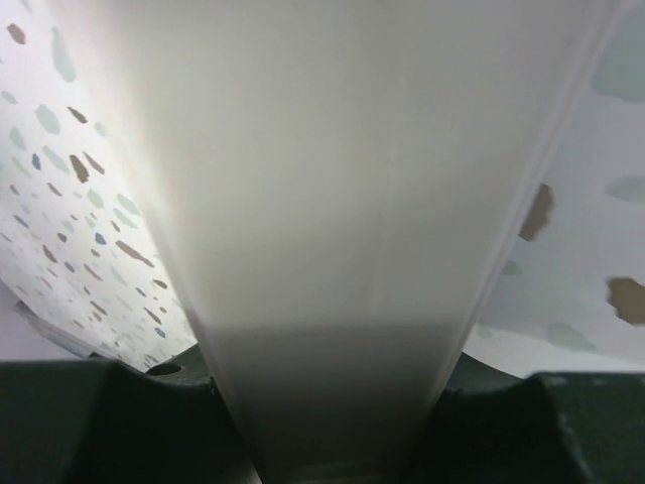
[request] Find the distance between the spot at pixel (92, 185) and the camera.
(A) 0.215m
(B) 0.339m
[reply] A
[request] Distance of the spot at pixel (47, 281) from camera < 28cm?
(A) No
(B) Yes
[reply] A
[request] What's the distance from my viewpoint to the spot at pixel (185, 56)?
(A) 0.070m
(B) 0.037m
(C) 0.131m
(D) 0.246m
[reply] B
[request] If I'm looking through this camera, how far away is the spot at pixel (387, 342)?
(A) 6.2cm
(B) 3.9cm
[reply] A
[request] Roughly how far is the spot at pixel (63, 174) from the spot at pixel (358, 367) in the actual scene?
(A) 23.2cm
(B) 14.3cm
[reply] A
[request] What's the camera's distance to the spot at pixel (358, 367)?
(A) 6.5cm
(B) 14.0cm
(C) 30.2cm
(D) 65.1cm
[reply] A
